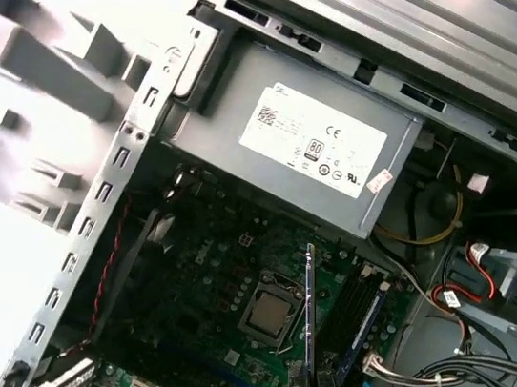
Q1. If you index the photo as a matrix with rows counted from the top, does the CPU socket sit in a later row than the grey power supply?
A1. yes

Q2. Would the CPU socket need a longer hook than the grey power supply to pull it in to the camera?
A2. yes

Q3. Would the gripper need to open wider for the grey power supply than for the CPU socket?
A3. yes

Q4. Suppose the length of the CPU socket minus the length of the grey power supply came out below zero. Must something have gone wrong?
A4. no

